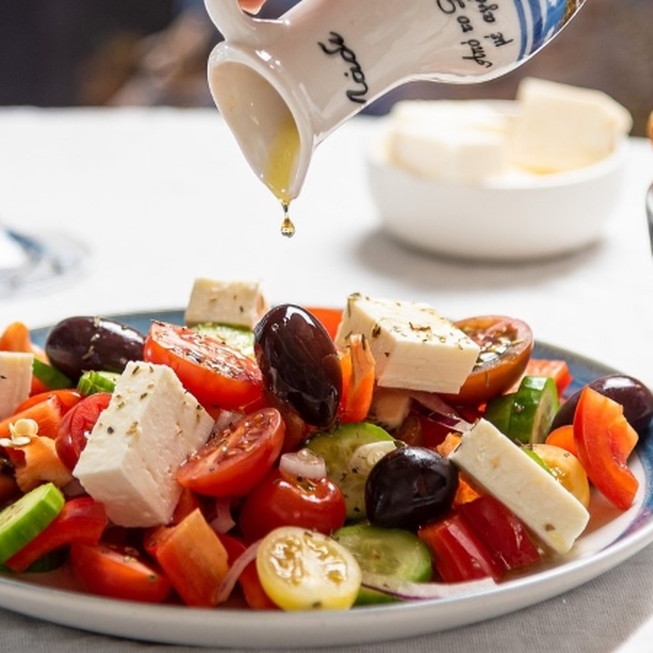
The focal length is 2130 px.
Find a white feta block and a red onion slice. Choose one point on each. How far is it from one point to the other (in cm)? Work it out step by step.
White feta block: pixel (142, 446), depth ≈ 56.7 cm
Red onion slice: pixel (425, 588), depth ≈ 55.1 cm
Gap across the image ≈ 8.2 cm
Depth gap = 56.7 − 55.1 = 1.6 cm
Distance = √(gap across the image² + depth gap²) = √(8.2² + 1.6²) = 8.4 cm
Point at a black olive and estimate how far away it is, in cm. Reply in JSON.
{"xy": [299, 363], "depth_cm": 58.4}
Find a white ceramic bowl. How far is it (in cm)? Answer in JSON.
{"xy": [497, 208], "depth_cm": 84.0}
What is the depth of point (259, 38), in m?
0.566
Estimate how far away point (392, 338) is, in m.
0.610
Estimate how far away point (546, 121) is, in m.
0.885
